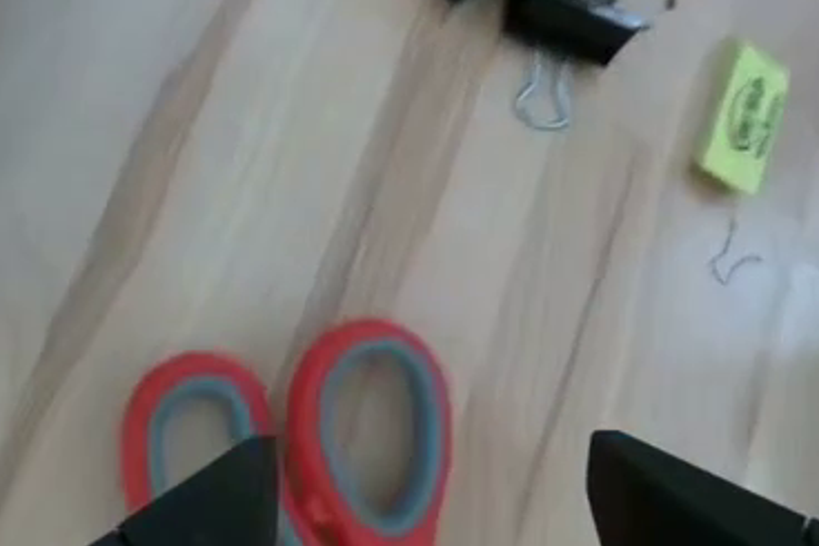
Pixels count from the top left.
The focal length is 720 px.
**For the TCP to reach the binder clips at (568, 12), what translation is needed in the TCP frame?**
1.8in right, 2.8in up, 4.6in forward

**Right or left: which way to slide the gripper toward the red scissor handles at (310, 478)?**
Left

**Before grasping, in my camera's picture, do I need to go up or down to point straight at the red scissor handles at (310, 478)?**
Down

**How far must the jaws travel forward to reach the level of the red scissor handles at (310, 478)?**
1.7in

